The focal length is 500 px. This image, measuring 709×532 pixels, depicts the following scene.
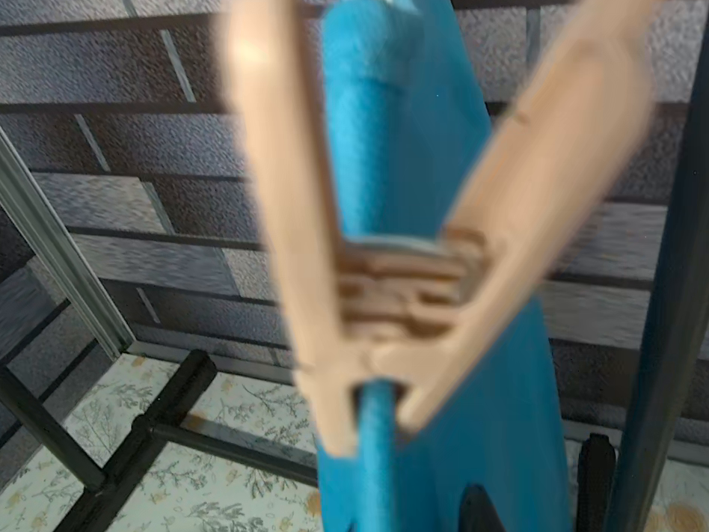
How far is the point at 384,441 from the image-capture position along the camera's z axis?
72 mm

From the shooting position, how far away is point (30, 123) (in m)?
0.671

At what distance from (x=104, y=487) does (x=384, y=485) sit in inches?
27.29

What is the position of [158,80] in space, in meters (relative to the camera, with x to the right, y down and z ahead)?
(-0.204, -0.186, 0.552)

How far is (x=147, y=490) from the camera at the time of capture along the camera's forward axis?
0.685 metres

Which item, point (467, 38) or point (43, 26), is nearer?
point (467, 38)

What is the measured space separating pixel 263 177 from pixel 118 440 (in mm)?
781

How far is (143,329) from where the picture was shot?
89.6 cm

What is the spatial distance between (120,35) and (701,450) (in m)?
0.757

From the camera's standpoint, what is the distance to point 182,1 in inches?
18.99

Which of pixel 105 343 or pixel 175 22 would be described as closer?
pixel 175 22

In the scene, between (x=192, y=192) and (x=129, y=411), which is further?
(x=129, y=411)

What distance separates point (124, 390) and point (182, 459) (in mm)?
177

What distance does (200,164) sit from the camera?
60.8 cm

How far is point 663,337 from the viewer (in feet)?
0.573

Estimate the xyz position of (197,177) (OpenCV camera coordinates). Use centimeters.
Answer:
(-18.3, -10.1, 62.4)

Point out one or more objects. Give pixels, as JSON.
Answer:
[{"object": "peach clothespin", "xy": [392, 286]}]

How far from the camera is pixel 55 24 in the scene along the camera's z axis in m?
0.556
